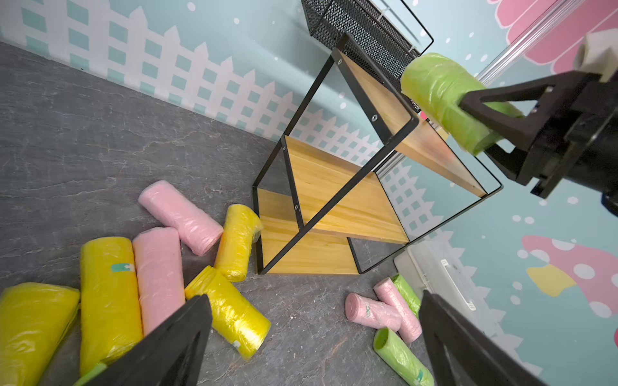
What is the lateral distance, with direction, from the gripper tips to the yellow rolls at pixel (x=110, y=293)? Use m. Left 0.24 m.
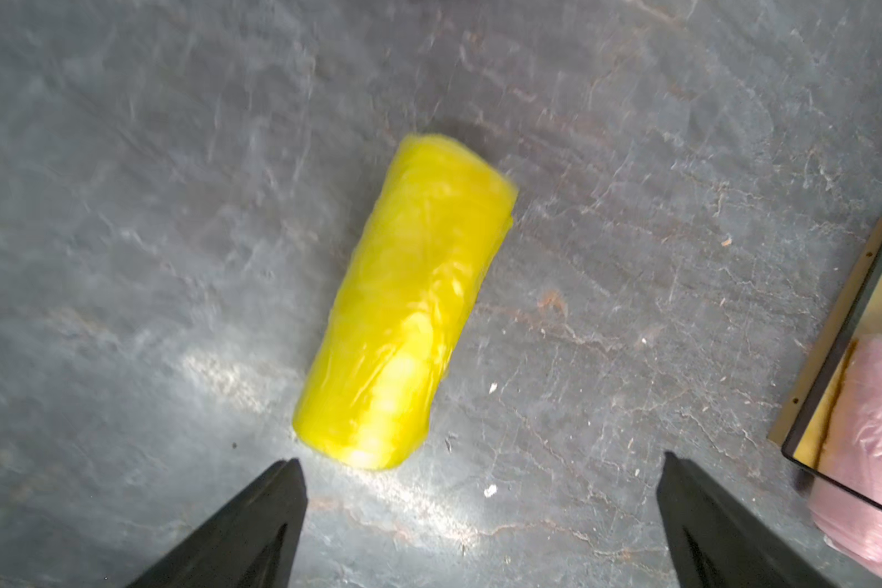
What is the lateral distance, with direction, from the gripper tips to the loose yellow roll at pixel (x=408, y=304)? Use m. Left 0.03 m.
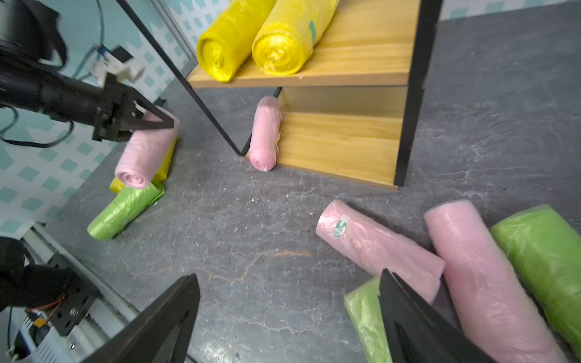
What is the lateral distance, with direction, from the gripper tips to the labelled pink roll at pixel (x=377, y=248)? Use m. Right 0.10 m.
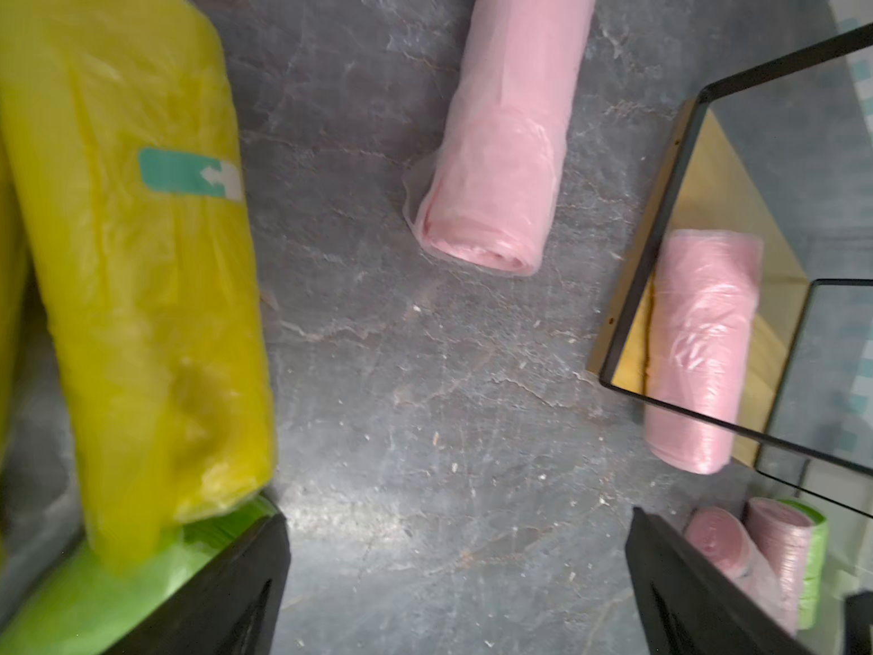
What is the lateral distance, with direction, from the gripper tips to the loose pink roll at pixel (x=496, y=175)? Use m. Right 0.02 m.
